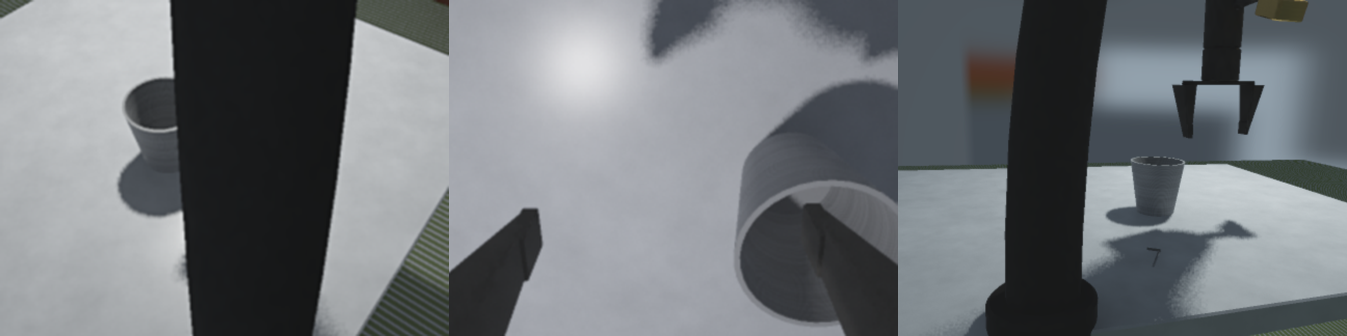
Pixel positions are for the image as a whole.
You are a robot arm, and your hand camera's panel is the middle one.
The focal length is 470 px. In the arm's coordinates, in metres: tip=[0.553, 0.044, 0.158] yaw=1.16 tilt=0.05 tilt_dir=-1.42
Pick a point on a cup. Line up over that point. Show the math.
Cup: at (778, 229)
Going straight down, the gripper lands at: (676, 104)
Gap right in the image ≈ 0.064 m
Gap up in the image ≈ -0.080 m
Image right, in the arm's axes = (cos(yaw), sin(yaw)) = (cos(1.16), sin(1.16)) = (0.399, 0.917)
Image up, in the arm's axes = (-sin(yaw), cos(yaw)) = (-0.917, 0.399)
Move = gap right × image right + gap up × image up = 0.064 × (0.399, 0.917) + (-0.080) × (-0.917, 0.399) = (0.099, 0.027) m
Target = tip + move = (0.553, 0.044) + (0.099, 0.027) = (0.652, 0.071) m
Length of the move = √(0.099² + 0.027²) = 0.103 m
Lined up already (within 0.02 m)? 0.103 ≥ 0.02, so no
